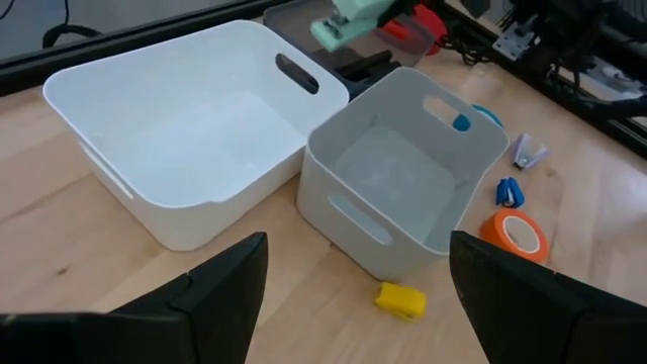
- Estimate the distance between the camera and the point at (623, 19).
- 71.7 centimeters.
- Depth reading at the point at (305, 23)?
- 40.6 centimeters.
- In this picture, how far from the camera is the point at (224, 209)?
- 23.0 centimeters.
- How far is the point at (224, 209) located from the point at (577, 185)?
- 48.4 centimeters.
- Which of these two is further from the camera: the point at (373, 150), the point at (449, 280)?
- The point at (373, 150).
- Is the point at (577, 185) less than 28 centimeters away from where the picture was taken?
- No.
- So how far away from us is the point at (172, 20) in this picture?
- 38.1 centimeters.
